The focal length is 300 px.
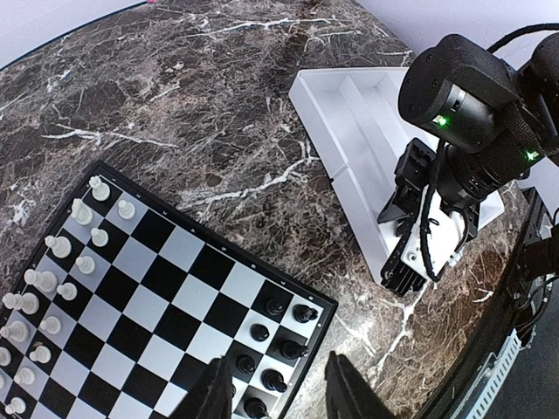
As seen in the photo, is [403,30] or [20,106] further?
[403,30]

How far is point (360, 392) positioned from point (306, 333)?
21.0cm

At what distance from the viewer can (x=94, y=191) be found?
0.810ft

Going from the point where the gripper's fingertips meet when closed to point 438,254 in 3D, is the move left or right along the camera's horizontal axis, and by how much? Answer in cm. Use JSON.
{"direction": "right", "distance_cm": 13.6}

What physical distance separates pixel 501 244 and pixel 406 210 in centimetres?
30.3

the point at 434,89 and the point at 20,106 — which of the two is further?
the point at 20,106

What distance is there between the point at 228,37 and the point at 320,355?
43.0 cm

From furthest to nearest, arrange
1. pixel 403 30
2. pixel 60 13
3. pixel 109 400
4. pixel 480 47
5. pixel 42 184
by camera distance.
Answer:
pixel 403 30 → pixel 60 13 → pixel 42 184 → pixel 109 400 → pixel 480 47

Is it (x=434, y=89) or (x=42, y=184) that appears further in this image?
(x=42, y=184)

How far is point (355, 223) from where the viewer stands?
0.323 metres

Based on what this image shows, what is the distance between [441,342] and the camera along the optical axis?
1.034ft

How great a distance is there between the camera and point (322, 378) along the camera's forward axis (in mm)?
269

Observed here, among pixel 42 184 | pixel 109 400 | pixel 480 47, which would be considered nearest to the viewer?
pixel 480 47

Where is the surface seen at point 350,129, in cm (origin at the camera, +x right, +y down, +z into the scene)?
(10.4, -10.7, 37.8)

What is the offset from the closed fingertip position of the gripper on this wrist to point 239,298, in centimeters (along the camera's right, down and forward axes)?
(-3.2, 2.5, 16.9)

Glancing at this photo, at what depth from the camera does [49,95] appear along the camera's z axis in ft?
0.946

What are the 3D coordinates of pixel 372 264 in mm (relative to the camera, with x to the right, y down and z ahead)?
(110, 59, 313)

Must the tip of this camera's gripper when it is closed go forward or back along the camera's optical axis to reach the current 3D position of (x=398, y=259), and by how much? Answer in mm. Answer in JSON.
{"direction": "forward", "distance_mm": 132}

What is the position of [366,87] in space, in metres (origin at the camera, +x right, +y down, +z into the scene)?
(0.142, -0.185, 0.412)

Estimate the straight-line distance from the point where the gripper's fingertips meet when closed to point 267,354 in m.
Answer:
0.175

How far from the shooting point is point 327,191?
0.341 meters

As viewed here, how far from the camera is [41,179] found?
0.257 m

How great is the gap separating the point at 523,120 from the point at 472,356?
13.31 inches

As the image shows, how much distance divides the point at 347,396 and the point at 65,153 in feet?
1.125

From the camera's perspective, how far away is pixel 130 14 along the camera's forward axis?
36.3 centimetres

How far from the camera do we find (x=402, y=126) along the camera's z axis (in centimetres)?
40.9

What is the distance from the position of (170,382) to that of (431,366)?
0.299 meters
